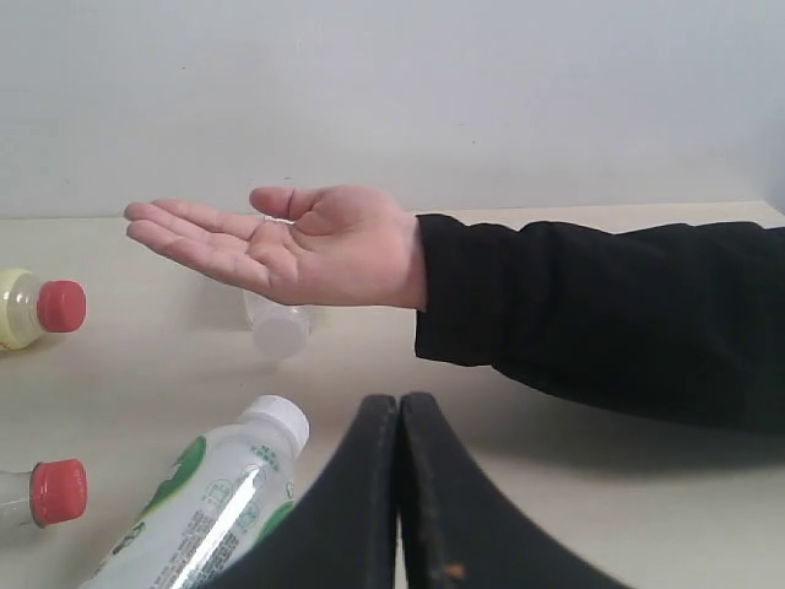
the bottle at pixel (37,307) side-to-side offset relative to the gripper: Left by 266 millimeters.
the black sleeve at pixel (658,322) lateral offset relative to the gripper: Right by 137 millimeters.
the black sleeve at pixel (658,322) forward separation from fingertips along the approach axis: 180 millimeters.
